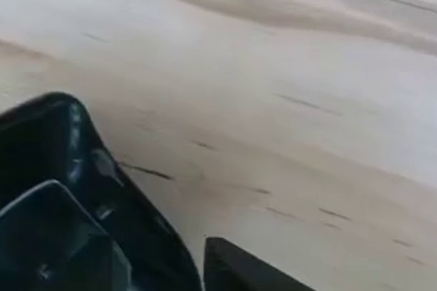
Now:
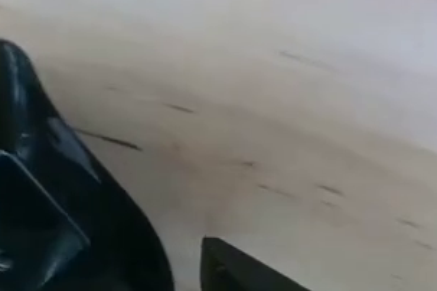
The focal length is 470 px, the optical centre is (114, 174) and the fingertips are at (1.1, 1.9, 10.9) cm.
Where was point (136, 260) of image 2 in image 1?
[169, 273]
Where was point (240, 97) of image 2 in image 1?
[254, 135]
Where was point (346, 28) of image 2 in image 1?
[346, 79]
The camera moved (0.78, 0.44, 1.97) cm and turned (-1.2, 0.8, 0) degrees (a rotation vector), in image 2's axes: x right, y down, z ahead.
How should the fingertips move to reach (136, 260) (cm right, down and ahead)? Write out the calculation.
Match in image 1: (169, 273)
Lens distortion: small
Corrected for the turn = (169, 273) rotated by (1.2, -0.8, 0) degrees = (162, 263)
Disparity in x = 162 − 136 = 26 px
Pixels from centre = 162 − 114 = 48 px
Depth = (focal length × move right − pixels from centre × move ahead) ÷ disparity = (470 × 0.78 − 48 × 1.97) ÷ 26 = (366.6 − 94.56) ÷ 26 = 272.04 ÷ 26 = 10.5 cm
Right of the camera = (x − centre x) × depth ÷ focal length = (136 − 114) × 10.5 ÷ 470 = 0.5 cm
Down from the camera = (y − centre y) × depth ÷ focal length = (260 − 174) × 10.5 ÷ 470 = 1.9 cm
From the fingertips = (right, down, depth) − fingertips = (0.5, 1.9, 10.5) − (1.1, 1.9, 10.9) = (-0.6, 0.0, -0.4) cm
Is that point where the fingertips would close? yes
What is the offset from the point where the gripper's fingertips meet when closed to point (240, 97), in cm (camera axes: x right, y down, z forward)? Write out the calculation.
Match in image 1: (254, 135)
Lens distortion: small
Corrected for the turn = (254, 135) rotated by (1.2, -0.8, 0) degrees = (247, 125)
Disparity in y = 125 − 97 = 28 px
Pixels from centre = 125 − 174 = -49 px
Depth = (focal length × move down − pixels from centre × move ahead) ÷ disparity = (470 × 0.44 − (-49) × 1.97) ÷ 28 = (206.8 − (-96.53)) ÷ 28 = 303.33 ÷ 28 = 10.8 cm
Right of the camera = (x − centre x) × depth ÷ focal length = (240 − 114) × 10.8 ÷ 470 = 2.9 cm
Down from the camera = (y − centre y) × depth ÷ focal length = (97 − 174) × 10.8 ÷ 470 = -1.8 cm
From the fingertips = (right, down, depth) − fingertips = (2.9, -1.8, 10.8) − (1.1, 1.9, 10.9) = (1.8, -3.7, -0.1) cm
Is that point where the fingertips would close? no
